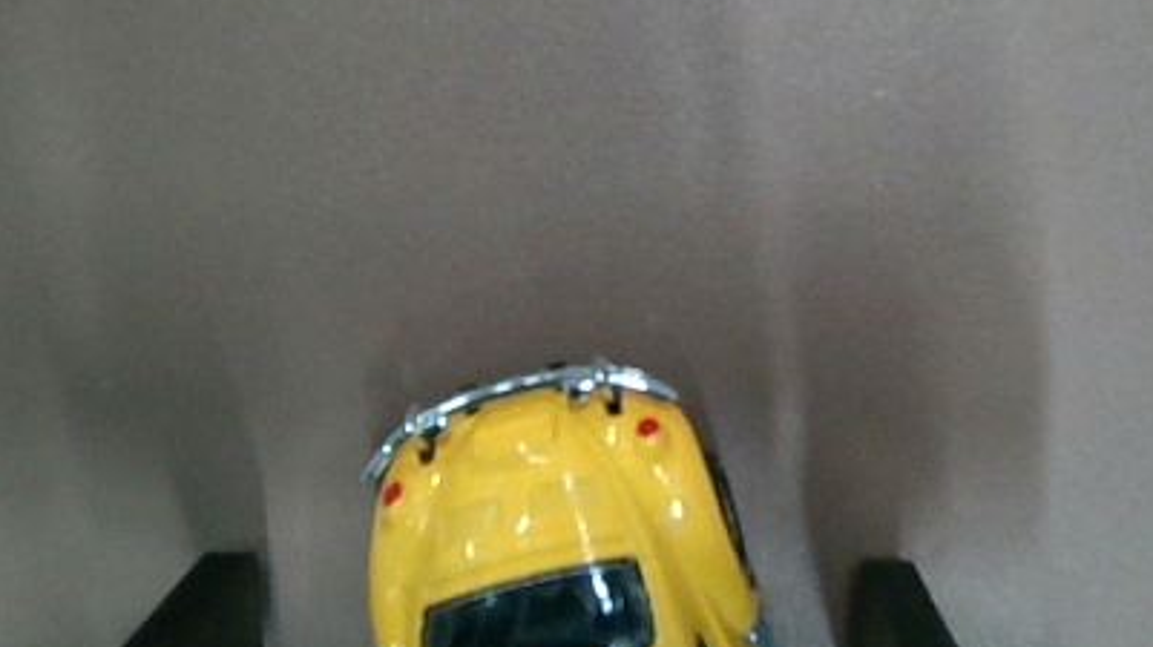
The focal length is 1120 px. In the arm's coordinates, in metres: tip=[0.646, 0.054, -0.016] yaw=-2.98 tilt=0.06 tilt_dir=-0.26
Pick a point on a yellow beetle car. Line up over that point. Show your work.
Yellow beetle car: pixel (567, 645)
Spot straight below the gripper: (569, 593)
Gap right in the image ≈ 0.005 m
Gap up in the image ≈ 0.015 m, after correcting for the viewing angle (in raw pixels, the point is below the landing spot)
Image right, in the arm's axes = (cos(yaw), sin(yaw)) = (cos(-2.98), sin(-2.98)) = (-0.987, -0.161)
Image up, in the arm's axes = (-sin(yaw), cos(yaw)) = (0.161, -0.987)
Move = gap right × image right + gap up × image up = 0.005 × (-0.987, -0.161) + 0.015 × (0.161, -0.987) = (-0.003, -0.016) m
New position = tip + move = (0.646, 0.054) + (-0.003, -0.016) = (0.643, 0.038) m
Length of the move = √((-0.003)² + (-0.016)²) = 0.016 m
Lined up before the move (within 0.02 m)? 0.016 < 0.02, so yes
